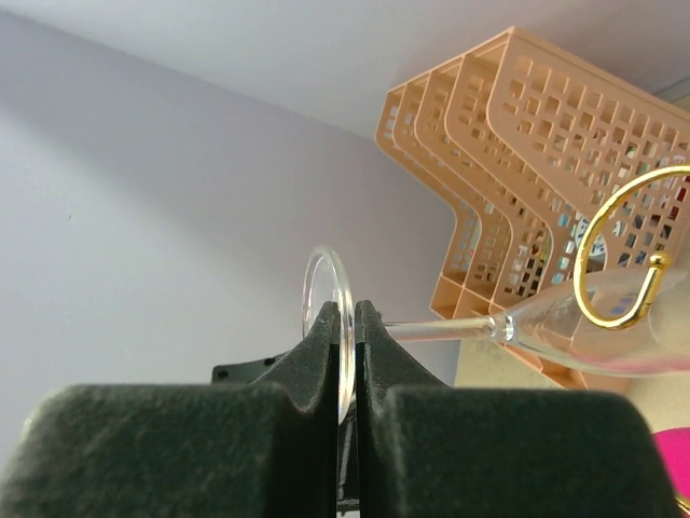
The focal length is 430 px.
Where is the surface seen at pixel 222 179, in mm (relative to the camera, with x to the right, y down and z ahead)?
(-225, -147, 732)

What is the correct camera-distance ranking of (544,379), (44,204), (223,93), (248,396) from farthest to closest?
(223,93) > (44,204) > (544,379) > (248,396)

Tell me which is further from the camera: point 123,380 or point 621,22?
point 123,380

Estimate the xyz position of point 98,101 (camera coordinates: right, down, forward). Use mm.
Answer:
(-408, -262, 674)

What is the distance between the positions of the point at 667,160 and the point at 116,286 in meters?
0.756

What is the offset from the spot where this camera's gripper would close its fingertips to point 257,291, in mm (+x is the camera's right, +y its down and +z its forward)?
(-165, 32, 592)

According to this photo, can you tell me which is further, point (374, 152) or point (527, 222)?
point (374, 152)

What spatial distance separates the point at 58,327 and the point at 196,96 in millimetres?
435

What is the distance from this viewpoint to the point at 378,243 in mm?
816

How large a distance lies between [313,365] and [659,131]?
1.565 feet

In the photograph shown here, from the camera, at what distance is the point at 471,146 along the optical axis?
45.1 centimetres

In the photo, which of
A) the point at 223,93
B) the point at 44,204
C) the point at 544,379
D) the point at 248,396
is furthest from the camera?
the point at 223,93

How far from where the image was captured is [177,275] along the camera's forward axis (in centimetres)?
70.5

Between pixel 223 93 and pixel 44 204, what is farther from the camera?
pixel 223 93

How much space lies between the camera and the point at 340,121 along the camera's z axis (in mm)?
782

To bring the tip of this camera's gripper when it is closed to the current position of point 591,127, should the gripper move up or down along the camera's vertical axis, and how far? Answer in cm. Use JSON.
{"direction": "up", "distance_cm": 14.4}

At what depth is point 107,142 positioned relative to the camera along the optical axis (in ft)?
2.222

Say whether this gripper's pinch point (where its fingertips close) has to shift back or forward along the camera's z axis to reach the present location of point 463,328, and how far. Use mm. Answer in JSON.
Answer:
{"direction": "forward", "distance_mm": 27}

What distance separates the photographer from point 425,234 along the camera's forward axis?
849 mm

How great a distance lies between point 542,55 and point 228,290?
0.572m

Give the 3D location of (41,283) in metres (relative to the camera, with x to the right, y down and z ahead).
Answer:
(-0.479, 0.029, 0.645)

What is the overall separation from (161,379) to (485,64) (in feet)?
2.143

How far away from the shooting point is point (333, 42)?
22.59 inches

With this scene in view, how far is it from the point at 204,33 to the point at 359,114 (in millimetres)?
276

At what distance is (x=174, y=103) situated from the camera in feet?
2.327

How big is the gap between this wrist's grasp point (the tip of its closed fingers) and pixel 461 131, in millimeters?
353

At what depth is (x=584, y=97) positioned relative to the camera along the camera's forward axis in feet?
1.258
